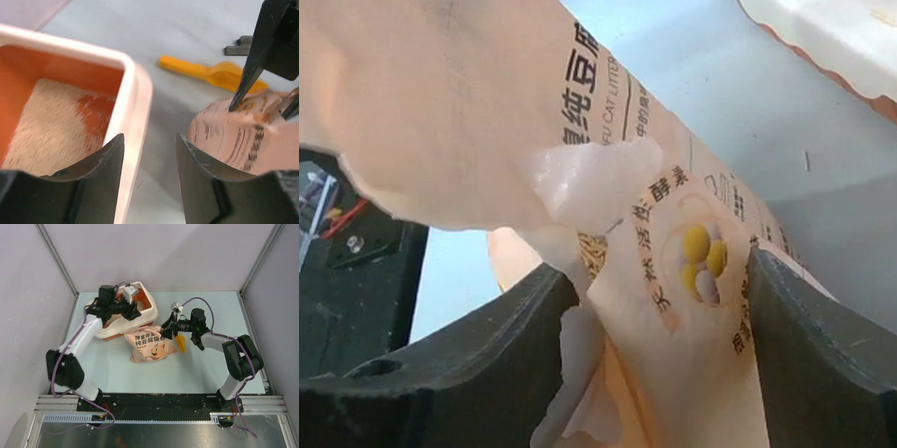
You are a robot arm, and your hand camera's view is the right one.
The pink-beige printed bag seen at (676, 238) sits 5.4 inches from the camera.
Of the pair the spot at pixel (549, 143) and the spot at pixel (818, 447), the one farther out is the spot at pixel (549, 143).
The spot at pixel (557, 398) sits 4.7 inches from the camera.
